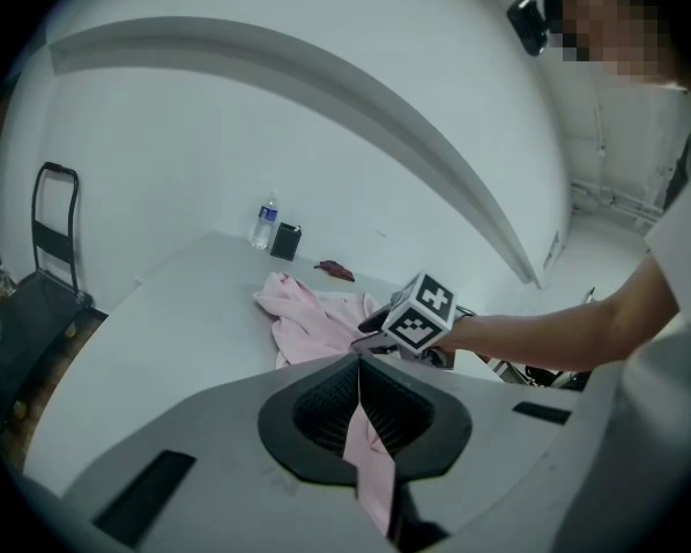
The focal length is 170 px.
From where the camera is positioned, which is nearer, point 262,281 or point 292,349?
point 292,349

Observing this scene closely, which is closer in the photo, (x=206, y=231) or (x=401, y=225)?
(x=206, y=231)

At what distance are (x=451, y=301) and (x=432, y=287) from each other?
0.107ft

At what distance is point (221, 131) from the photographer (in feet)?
1.479

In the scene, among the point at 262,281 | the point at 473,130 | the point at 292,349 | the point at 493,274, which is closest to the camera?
the point at 292,349

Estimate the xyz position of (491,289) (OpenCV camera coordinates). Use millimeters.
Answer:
(1488, 147, 1451)

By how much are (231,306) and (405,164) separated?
86.4 cm

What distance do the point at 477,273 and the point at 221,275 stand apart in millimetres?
1651

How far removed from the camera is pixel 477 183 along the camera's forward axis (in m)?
0.714

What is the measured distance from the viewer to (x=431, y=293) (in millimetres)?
204

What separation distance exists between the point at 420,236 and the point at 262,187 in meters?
0.805

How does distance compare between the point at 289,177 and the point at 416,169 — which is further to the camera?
the point at 416,169

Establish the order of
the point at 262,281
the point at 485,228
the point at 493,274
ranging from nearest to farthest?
the point at 262,281 → the point at 485,228 → the point at 493,274

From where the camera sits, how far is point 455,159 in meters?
0.635

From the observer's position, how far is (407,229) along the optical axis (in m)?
0.860

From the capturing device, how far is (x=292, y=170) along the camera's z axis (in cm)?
59.9

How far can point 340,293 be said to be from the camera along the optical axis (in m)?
0.576

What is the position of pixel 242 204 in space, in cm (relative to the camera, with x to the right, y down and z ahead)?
(-40.5, -27.7, 59.8)

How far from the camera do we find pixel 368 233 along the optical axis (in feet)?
2.652

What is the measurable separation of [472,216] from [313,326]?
3.966ft

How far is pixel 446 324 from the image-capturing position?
18.5 centimetres

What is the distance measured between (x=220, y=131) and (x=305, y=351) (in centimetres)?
78.4

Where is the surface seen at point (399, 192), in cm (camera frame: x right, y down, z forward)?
(25.4, -40.1, 75.9)
